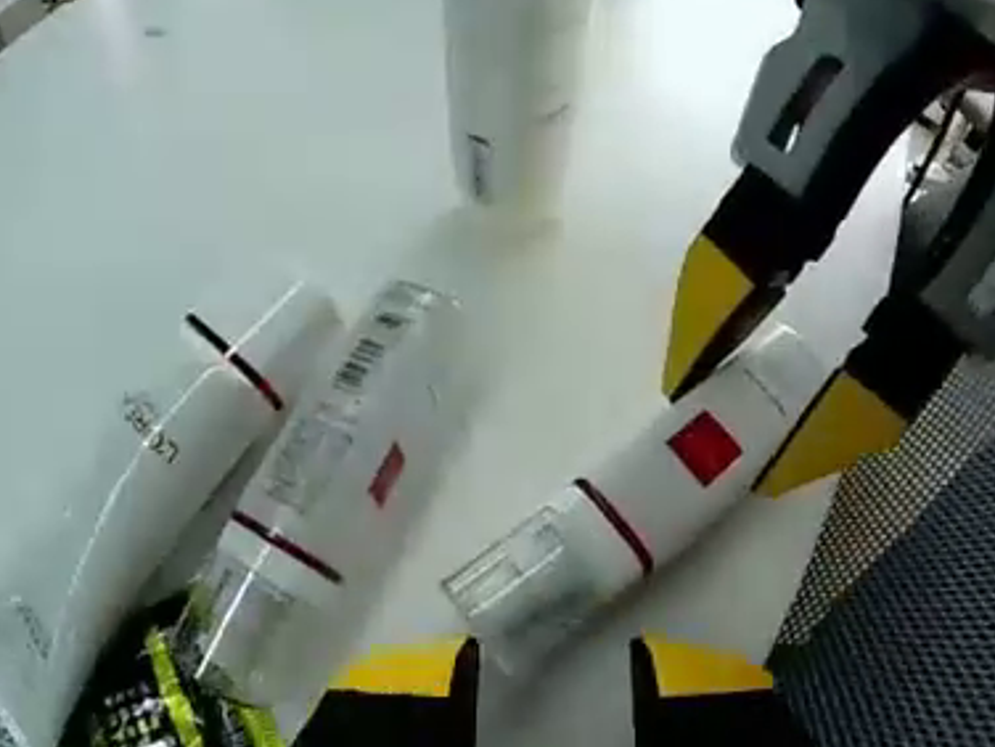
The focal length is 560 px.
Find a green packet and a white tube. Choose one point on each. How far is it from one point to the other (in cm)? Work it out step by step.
Green packet: at (152, 737), depth ≈ 10.3 cm
White tube: at (599, 539), depth ≈ 12.1 cm
Difference in the image plane ≈ 13.8 cm
Depth difference = 12.1 - 10.3 = 1.8 cm
Distance = √(difference in the image plane² + depth difference²) = √(13.8² + 1.8²) = 13.9 cm
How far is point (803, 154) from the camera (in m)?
0.111
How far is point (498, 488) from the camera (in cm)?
15.5
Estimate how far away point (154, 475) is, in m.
0.123
